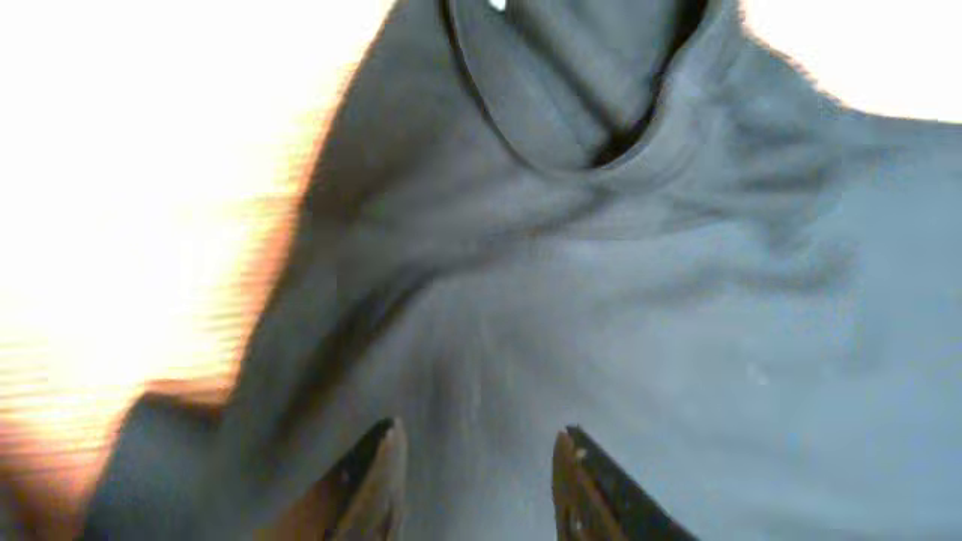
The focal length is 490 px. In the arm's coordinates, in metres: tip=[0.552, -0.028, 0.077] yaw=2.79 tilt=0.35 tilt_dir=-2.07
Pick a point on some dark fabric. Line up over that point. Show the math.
Dark fabric: at (678, 301)
Where the gripper would land: (467, 339)
Gap right in the picture ≈ 0.078 m
Gap up in the picture ≈ 0.015 m
Picture right, in the arm's axes = (cos(yaw), sin(yaw)) = (cos(2.79), sin(2.79)) = (-0.939, 0.344)
Picture up, in the arm's axes = (-sin(yaw), cos(yaw)) = (-0.344, -0.939)
Move = gap right * picture right + gap up * picture up = 0.078 * (-0.939, 0.344) + 0.015 * (-0.344, -0.939) = (-0.078, 0.013) m
Target = tip + move = (0.552, -0.028) + (-0.078, 0.013) = (0.474, -0.015) m
Length of the move = sqrt((-0.078)^2 + 0.013^2) = 0.079 m
Lined up before the move (within 0.02 m)? 0.079 >= 0.02, so no
